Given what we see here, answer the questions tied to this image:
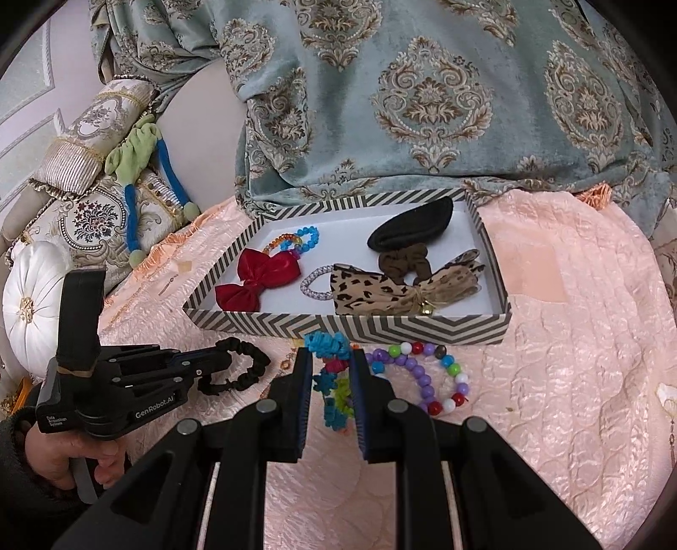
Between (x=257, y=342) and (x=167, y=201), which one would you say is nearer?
(x=257, y=342)

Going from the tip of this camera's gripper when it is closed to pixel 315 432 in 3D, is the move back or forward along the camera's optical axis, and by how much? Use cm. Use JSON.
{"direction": "forward", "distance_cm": 3.1}

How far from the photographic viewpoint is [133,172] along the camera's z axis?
2.237ft

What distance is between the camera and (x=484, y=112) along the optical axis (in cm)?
28.1

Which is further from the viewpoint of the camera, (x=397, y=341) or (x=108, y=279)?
(x=108, y=279)

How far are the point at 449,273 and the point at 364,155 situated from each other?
0.32 meters

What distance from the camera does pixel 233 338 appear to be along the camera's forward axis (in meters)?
0.23

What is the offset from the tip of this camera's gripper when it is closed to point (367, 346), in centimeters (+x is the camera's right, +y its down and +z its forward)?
(3.3, 1.1, 8.0)

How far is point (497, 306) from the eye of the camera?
17.8cm

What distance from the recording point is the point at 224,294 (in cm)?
28.4

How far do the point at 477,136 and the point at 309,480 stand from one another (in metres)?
0.47

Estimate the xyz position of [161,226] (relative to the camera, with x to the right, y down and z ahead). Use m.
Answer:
(-0.574, -0.216, 0.750)

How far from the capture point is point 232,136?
1.992 ft

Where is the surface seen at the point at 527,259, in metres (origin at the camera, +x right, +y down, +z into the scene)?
(0.216, -0.032, 0.218)

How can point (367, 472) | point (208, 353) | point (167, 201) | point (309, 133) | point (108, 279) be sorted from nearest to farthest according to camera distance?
point (367, 472)
point (208, 353)
point (309, 133)
point (108, 279)
point (167, 201)

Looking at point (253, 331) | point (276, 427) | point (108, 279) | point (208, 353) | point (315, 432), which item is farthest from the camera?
point (108, 279)

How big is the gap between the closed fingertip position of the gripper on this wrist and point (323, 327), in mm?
79

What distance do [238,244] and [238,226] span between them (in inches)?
7.34

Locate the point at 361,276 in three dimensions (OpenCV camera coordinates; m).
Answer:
(0.028, -0.010, 0.211)

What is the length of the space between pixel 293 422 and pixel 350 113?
49.8 cm

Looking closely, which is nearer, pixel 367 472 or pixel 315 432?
pixel 367 472

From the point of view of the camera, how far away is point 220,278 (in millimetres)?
337

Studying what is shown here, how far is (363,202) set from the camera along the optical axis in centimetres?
36.1

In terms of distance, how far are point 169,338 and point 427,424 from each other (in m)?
0.33

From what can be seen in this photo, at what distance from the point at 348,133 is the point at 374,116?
63 mm

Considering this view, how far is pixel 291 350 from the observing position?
232 mm

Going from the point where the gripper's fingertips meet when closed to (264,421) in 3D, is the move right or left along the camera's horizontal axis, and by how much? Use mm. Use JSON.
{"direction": "left", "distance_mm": 20}
